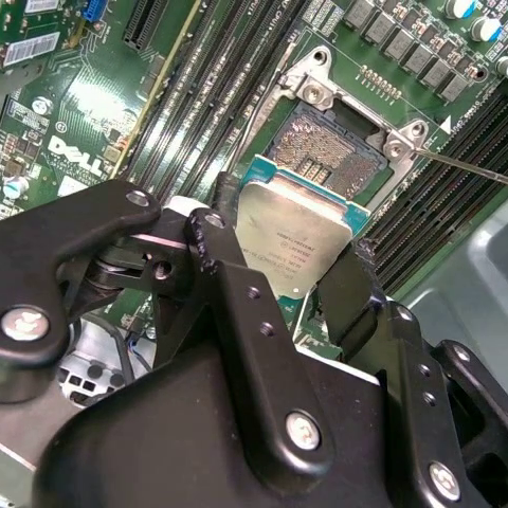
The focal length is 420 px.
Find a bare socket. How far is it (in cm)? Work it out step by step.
Location: (329, 148)
Edge pixels: (281, 127), (368, 184)
Size in pixels = √((368 - 281)² + (184 - 127)²) = 104 px
Real size ≈ 5.0 cm
Depth = focal length × real size / size in pixels = 420 × 5.0 / 104 = 20.2 cm
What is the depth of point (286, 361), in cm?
7.2
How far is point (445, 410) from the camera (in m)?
0.09
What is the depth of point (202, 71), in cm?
17.7
